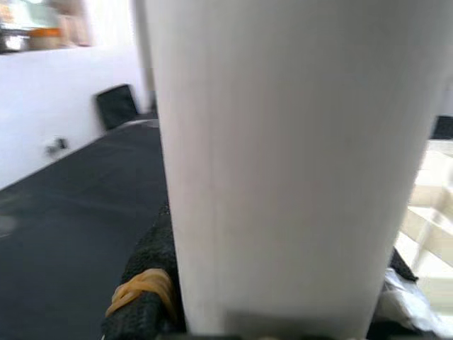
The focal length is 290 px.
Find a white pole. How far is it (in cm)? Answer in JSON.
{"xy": [298, 105], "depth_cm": 4.5}
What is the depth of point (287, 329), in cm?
6.4
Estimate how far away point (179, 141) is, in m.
0.054
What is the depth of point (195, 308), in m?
0.065
